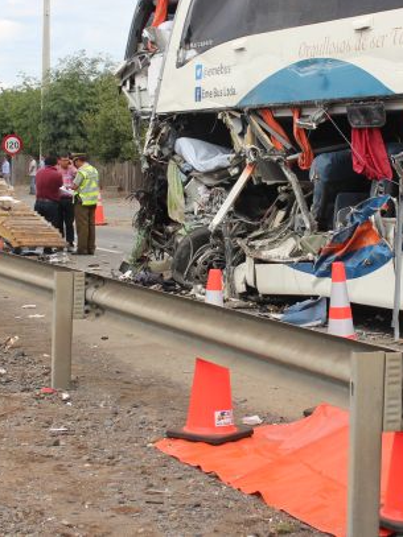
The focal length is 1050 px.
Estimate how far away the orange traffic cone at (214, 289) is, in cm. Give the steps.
Edge pixels: (215, 267), (215, 305)
Real span ≈ 25.0 cm
Apparent span = 305 - 267 = 38 px
Depth = focal length · real span / apparent span = 1050 · 25.0 / 38 = 690.8 cm
